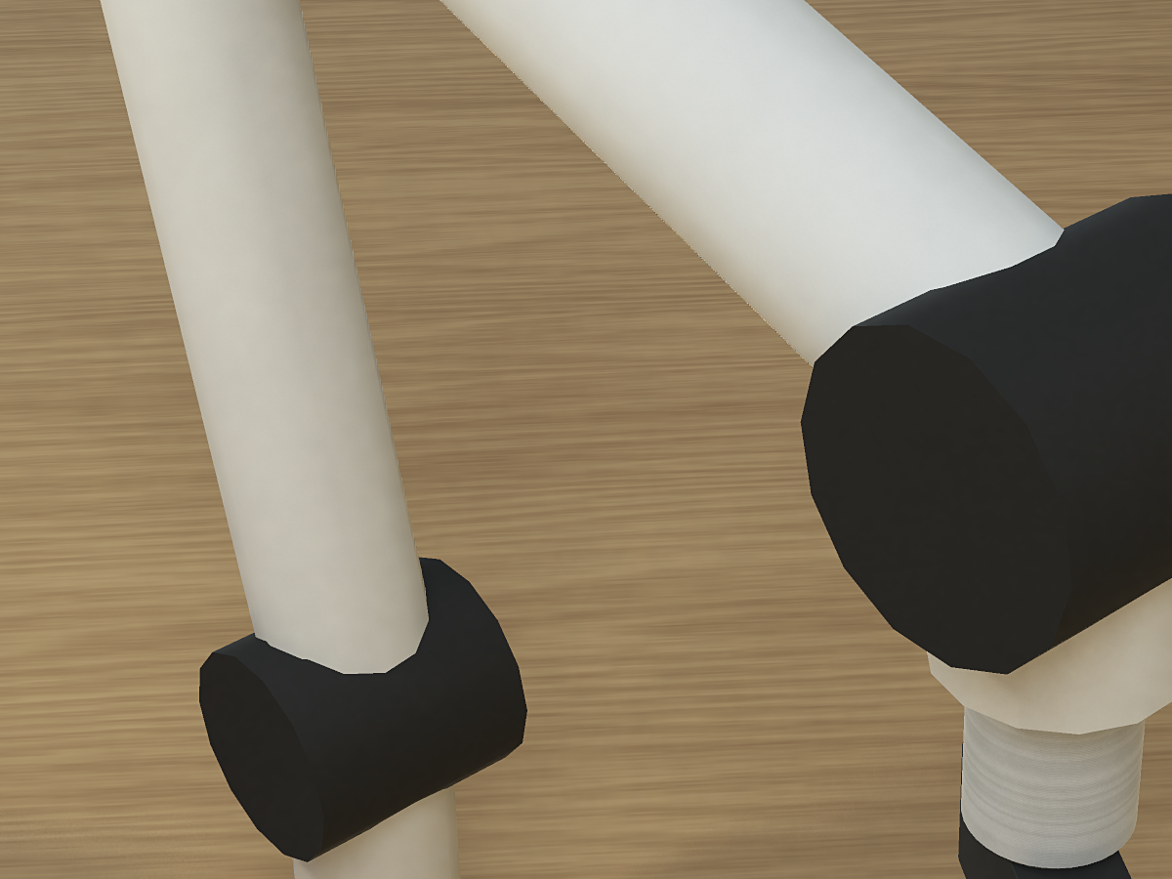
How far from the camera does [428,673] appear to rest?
1036 mm

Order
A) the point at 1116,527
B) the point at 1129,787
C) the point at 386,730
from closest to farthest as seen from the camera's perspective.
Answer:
the point at 1116,527 < the point at 1129,787 < the point at 386,730

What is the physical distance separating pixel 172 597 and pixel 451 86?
0.633 meters

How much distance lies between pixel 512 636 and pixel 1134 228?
78.2 cm

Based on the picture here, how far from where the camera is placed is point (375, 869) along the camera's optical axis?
1072mm

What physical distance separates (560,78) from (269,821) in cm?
44.3

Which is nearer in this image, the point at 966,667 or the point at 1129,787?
the point at 966,667

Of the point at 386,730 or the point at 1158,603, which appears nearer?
the point at 1158,603

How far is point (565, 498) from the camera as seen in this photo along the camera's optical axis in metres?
1.499

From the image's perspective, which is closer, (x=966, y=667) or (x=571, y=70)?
(x=966, y=667)

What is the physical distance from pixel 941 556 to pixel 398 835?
47.8cm

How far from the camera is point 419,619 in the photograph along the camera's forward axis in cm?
103.9

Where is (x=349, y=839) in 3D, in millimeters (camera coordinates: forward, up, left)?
(1052, -161, 95)

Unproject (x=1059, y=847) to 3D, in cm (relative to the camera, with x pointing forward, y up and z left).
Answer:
(70.0, -10.9, -12.6)

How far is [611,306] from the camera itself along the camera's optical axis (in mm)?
1676

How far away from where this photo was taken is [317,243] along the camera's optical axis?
0.967 m

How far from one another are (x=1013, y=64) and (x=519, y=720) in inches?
40.64

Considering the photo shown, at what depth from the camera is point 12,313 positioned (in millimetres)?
1683

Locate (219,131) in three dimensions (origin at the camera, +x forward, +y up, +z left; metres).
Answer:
(0.936, 0.110, 0.131)

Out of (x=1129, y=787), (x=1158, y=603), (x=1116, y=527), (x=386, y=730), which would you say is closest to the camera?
(x=1116, y=527)

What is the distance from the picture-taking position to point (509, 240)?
1.749 metres

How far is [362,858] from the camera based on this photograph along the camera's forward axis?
106.9cm

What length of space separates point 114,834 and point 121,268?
55.5cm
